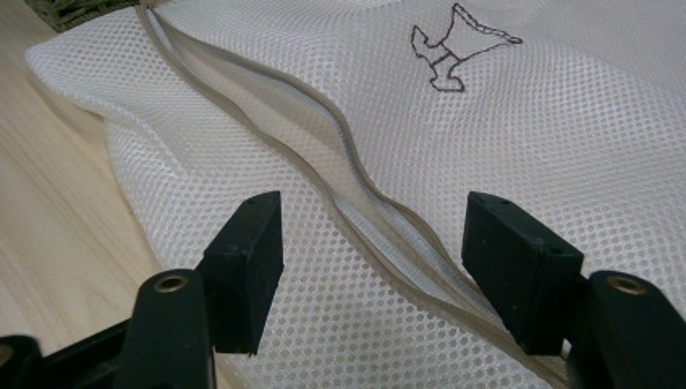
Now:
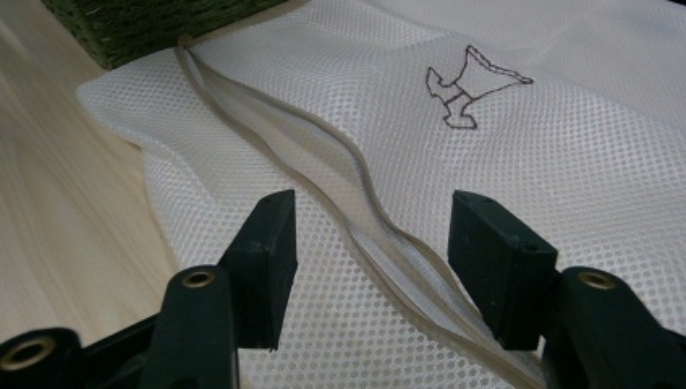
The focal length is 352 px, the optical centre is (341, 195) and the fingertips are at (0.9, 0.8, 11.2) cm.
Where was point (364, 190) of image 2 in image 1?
[348, 156]
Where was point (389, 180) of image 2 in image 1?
[374, 146]
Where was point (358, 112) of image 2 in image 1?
[339, 73]
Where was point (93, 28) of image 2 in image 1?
out of view
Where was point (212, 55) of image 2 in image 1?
[179, 15]
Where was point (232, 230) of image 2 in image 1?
[207, 204]
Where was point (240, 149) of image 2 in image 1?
[213, 117]
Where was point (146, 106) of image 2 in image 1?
[106, 71]
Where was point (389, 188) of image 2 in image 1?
[374, 154]
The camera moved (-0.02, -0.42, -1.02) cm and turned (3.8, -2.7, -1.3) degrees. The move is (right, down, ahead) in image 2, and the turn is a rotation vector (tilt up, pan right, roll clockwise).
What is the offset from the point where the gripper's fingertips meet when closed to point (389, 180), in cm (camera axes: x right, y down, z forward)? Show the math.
Match in image 1: (374, 146)
Lens distortion: small
Corrected for the turn = (374, 146) rotated by (-3.8, 2.7, 1.3) degrees = (391, 170)
Shift in y = 170 − 180 = -10 px
Pixels from centre = 170 − 195 = -25 px
Depth = (focal length × move down − pixels from centre × move ahead) ÷ shift = (352 × (-0.42) − (-25) × (-1.02)) ÷ (-10) = (-147.84 − 25.5) ÷ (-10) = -173.34 ÷ (-10) = 17.3 cm
Right of the camera = (x − centre x) × depth ÷ focal length = (389 − 341) × 17.3 ÷ 352 = 2.4 cm
Down from the camera = (y − centre y) × depth ÷ focal length = (180 − 195) × 17.3 ÷ 352 = -0.7 cm
From the fingertips = (right, down, depth) − fingertips = (2.4, -0.7, 17.3) − (0.9, 0.8, 11.2) = (1.5, -1.5, 6.1) cm
Between the fingers? no
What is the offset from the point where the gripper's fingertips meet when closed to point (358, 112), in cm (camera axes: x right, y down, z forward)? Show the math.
Match in image 1: (339, 73)
Lens distortion: small
Corrected for the turn = (339, 73) rotated by (-3.8, 2.7, 1.3) degrees = (358, 99)
Shift in y = 99 − 112 = -13 px
Pixels from centre = 99 − 195 = -96 px
Depth = (focal length × move down − pixels from centre × move ahead) ÷ shift = (352 × (-0.42) − (-96) × (-1.02)) ÷ (-13) = (-147.84 − 97.92) ÷ (-13) = -245.76 ÷ (-13) = 18.9 cm
Right of the camera = (x − centre x) × depth ÷ focal length = (358 − 341) × 18.9 ÷ 352 = 0.9 cm
Down from the camera = (y − centre y) × depth ÷ focal length = (112 − 195) × 18.9 ÷ 352 = -4.5 cm
From the fingertips = (right, down, depth) − fingertips = (0.9, -4.5, 18.9) − (0.9, 0.8, 11.2) = (0.0, -5.3, 7.7) cm
Between the fingers? no
